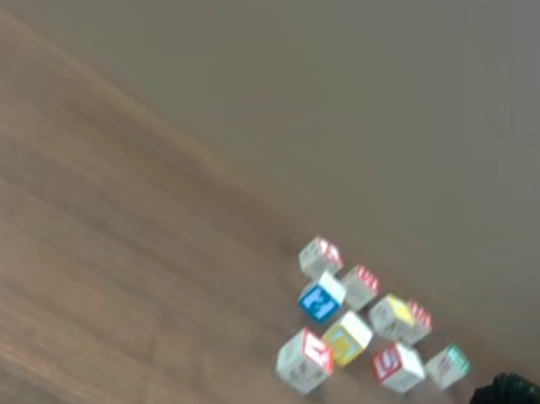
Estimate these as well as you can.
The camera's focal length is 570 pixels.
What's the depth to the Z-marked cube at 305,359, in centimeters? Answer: around 41.7 cm
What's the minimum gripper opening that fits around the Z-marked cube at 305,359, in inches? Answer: around 1.6 in
